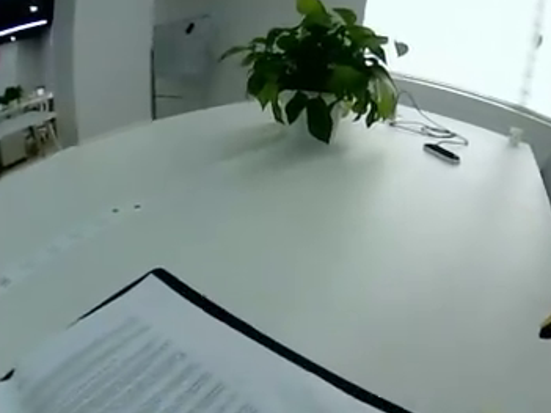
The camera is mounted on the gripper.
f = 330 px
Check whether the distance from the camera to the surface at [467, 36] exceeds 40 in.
Yes.
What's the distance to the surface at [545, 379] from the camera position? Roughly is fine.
Approximately 8 in.
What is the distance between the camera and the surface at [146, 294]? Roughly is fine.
Approximately 12 in.
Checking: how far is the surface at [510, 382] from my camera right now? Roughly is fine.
Approximately 8 in.
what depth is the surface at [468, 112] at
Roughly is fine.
Approximately 74 in.
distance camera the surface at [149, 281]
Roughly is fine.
Approximately 12 in.
